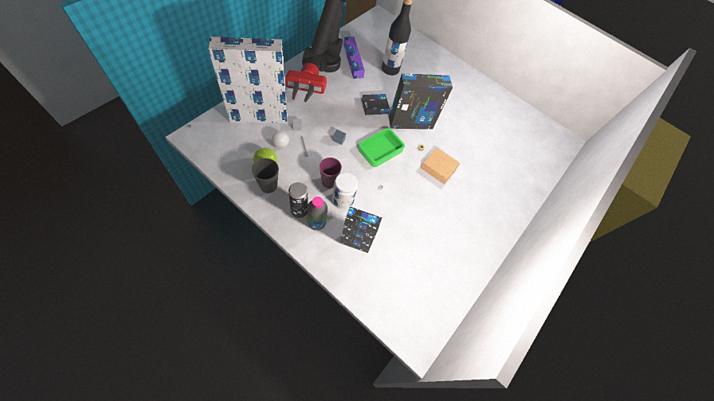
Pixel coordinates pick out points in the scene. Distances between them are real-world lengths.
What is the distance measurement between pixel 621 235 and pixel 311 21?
2128mm

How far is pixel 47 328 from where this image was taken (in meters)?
1.536

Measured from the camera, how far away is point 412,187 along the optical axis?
3.885 feet

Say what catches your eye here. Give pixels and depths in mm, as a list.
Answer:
- cup [329,169]: 1130 mm
- box [419,100]: 1171 mm
- jar [344,190]: 1015 mm
- ball [280,139]: 1148 mm

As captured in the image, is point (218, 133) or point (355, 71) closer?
point (218, 133)

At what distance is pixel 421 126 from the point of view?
4.235 feet

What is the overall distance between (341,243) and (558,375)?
4.568 ft

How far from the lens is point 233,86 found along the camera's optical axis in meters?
1.075

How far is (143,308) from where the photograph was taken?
5.309ft

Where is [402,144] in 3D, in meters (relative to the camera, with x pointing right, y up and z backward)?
(0.157, 0.196, -1.234)

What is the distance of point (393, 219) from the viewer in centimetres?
112.0

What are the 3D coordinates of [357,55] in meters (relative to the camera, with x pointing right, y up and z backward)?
(0.002, 0.575, -1.397)

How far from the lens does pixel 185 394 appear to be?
1.484m

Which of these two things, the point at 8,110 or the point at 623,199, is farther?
the point at 8,110

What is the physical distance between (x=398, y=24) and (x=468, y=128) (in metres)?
0.456

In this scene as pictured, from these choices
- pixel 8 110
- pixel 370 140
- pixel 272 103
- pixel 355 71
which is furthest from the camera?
pixel 8 110

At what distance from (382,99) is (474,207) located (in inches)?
20.39

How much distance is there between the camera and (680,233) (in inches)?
85.54
